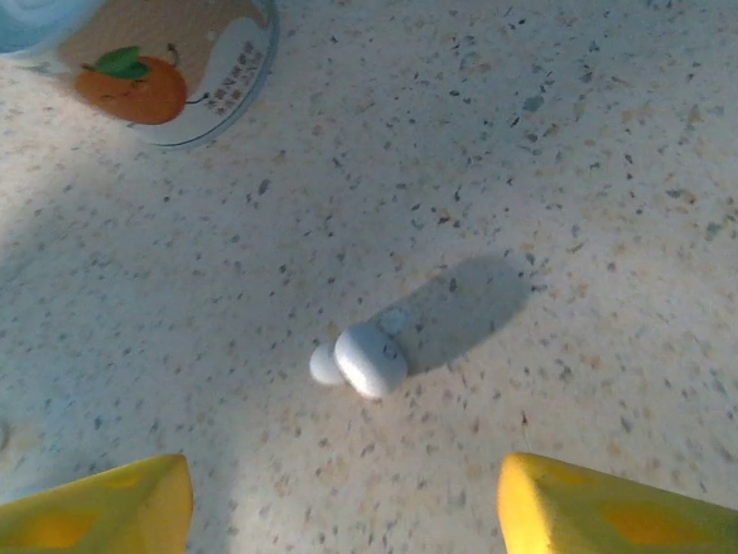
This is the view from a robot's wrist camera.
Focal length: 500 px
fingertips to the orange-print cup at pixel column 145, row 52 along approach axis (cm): 8.3
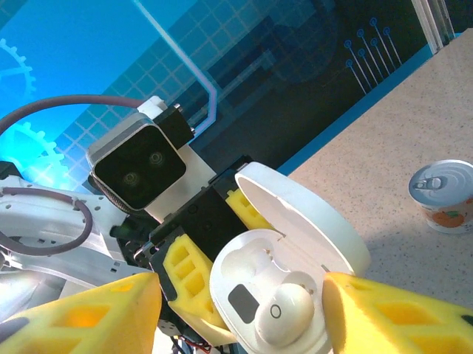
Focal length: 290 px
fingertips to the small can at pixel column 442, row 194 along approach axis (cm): 23.4
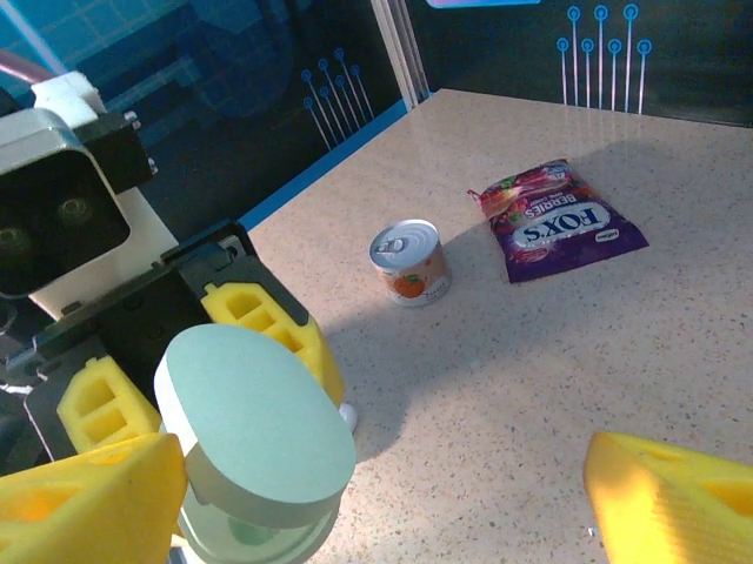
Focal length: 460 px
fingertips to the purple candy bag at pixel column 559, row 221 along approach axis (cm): 37.9
